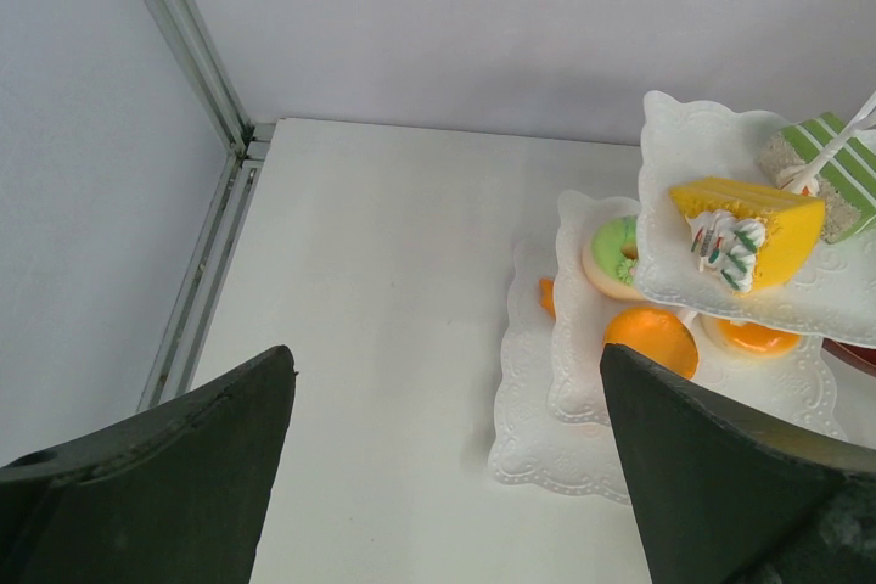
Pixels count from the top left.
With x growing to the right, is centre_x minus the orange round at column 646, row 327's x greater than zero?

no

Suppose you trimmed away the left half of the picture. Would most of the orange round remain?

yes

